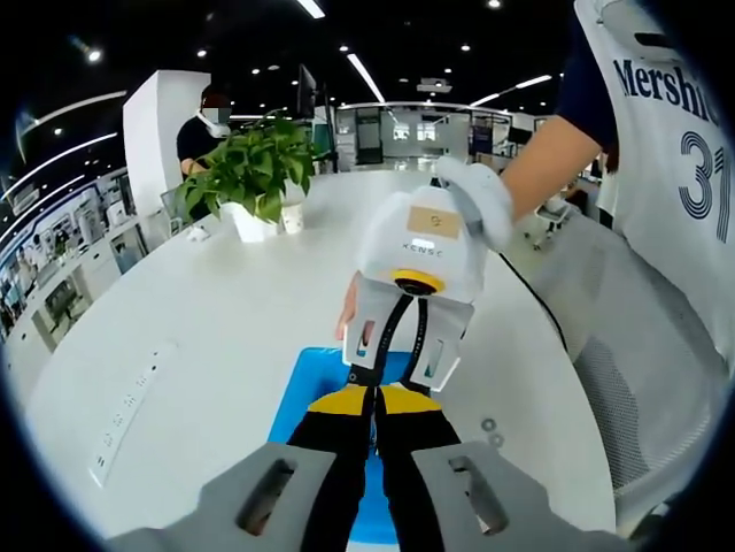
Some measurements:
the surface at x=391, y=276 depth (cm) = 12.6
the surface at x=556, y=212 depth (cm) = 183.7
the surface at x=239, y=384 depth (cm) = 23.7
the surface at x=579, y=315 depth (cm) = 26.1
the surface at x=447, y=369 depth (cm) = 15.1
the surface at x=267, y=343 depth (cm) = 29.7
